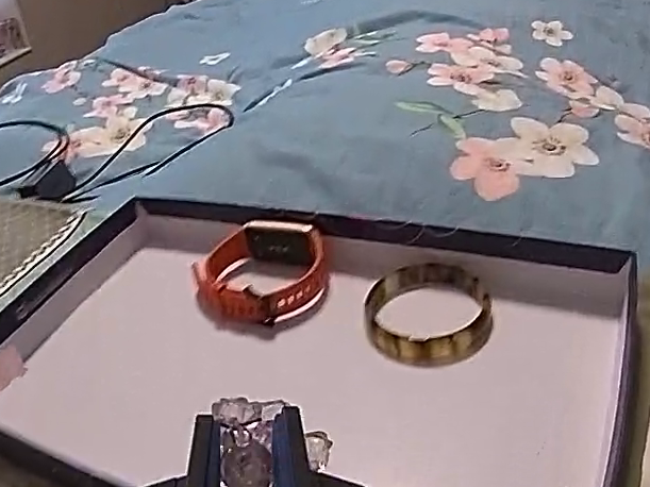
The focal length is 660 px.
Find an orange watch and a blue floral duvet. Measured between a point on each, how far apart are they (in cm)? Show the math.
Orange watch: at (264, 240), depth ≈ 36.5 cm
Blue floral duvet: at (623, 67), depth ≈ 71.6 cm
Difference across the image ≈ 54.6 cm
Depth difference = 71.6 − 36.5 = 35.1 cm
Total distance = √(difference across the image² + depth difference²) = √(54.6² + 35.1²) = 64.9 cm
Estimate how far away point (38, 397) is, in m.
0.323
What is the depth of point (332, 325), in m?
0.320
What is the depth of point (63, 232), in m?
0.468
